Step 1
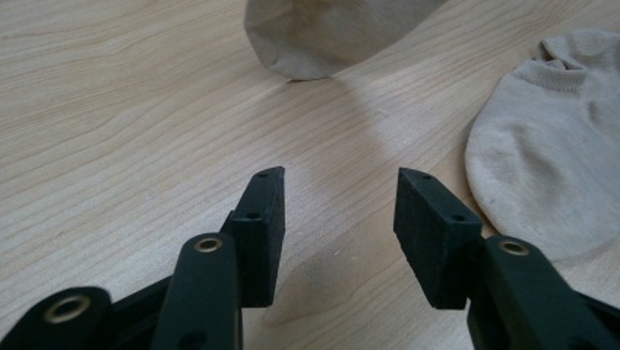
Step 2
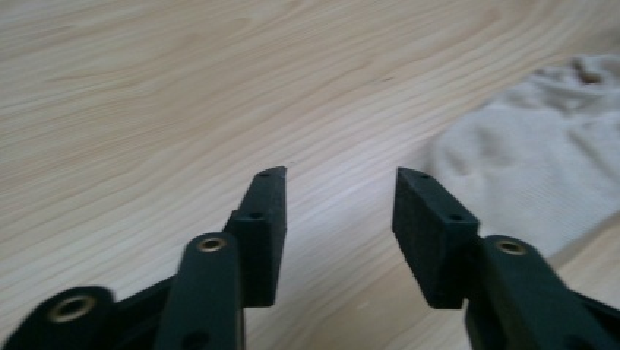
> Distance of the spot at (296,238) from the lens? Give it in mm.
152
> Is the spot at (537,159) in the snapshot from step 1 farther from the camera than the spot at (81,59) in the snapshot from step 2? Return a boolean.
false
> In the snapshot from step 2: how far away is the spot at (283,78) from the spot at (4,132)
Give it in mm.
167
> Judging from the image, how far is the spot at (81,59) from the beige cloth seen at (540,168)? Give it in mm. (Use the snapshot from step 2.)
300
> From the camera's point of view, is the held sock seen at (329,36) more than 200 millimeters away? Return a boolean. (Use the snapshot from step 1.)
false
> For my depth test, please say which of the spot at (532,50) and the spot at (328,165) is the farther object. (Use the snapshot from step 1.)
spot at (532,50)
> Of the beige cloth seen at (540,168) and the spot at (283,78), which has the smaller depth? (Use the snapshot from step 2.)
beige cloth seen at (540,168)
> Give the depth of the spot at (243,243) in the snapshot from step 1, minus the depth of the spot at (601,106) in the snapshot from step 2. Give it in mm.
-122
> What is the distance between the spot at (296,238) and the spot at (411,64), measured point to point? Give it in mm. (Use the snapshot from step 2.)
151
